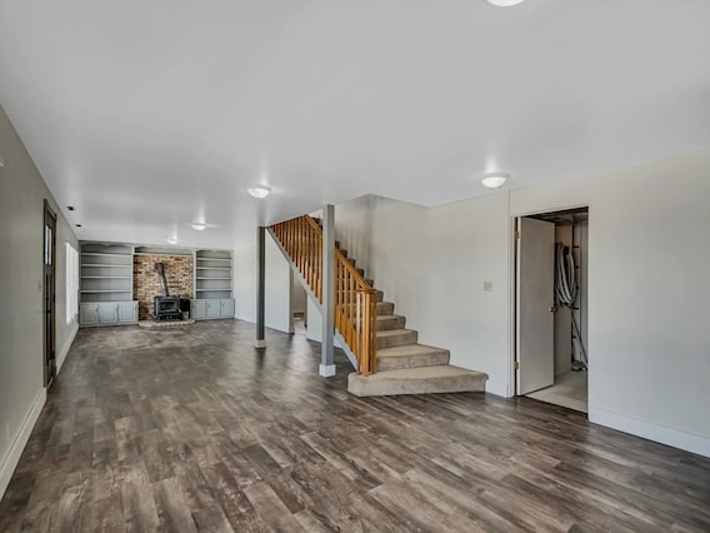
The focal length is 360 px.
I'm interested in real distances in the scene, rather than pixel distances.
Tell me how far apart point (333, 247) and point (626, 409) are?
3.61 meters

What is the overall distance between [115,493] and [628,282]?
4.13 meters

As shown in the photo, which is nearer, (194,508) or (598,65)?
(598,65)

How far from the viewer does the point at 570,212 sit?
13.3 ft

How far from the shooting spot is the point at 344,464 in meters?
2.60

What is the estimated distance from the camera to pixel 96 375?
5083mm

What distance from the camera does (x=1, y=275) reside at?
93.1 inches

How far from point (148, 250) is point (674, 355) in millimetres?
12132

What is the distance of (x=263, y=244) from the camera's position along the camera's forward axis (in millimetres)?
7118

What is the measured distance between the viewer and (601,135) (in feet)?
8.13

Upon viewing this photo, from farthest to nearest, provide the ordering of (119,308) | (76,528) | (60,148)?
(119,308) > (60,148) > (76,528)

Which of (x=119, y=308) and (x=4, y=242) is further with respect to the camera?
(x=119, y=308)

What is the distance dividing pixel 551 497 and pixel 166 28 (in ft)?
10.3

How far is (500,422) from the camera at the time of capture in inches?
132

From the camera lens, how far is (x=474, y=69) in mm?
1712

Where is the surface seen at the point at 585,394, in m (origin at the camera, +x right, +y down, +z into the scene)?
(2.66, 1.47, 4.09)

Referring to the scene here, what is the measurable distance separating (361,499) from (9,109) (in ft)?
10.4

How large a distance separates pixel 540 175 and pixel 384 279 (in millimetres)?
2963

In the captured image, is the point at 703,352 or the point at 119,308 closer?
the point at 703,352

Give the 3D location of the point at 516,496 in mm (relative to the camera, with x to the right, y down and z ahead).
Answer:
(996, 1407, 2201)

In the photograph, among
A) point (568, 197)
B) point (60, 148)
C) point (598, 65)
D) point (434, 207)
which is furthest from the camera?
point (434, 207)

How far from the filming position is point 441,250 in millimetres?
4802

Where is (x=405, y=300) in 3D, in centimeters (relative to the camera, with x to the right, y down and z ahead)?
(77, 51, 545)
